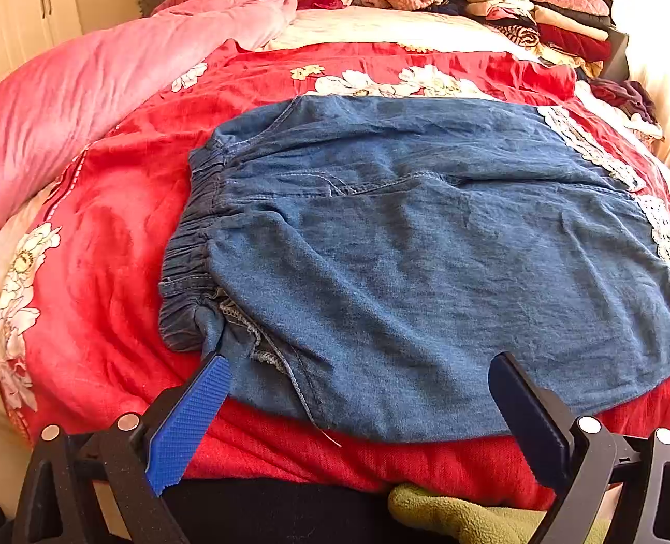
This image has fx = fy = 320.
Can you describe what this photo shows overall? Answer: A denim garment with a gathered elastic waistband and lace trim lies spread out on a bed covered with red floral fabric. A pink cover is bunched up on the left, and folded clothes are piled in the background on the right. Two gripper jaws reach in from the bottom of the picture.
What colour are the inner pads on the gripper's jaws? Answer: The pads are blue.
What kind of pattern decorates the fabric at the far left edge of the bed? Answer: It has a pattern of large, pale flowers.
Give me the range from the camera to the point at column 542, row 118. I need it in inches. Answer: Roughly 14 in
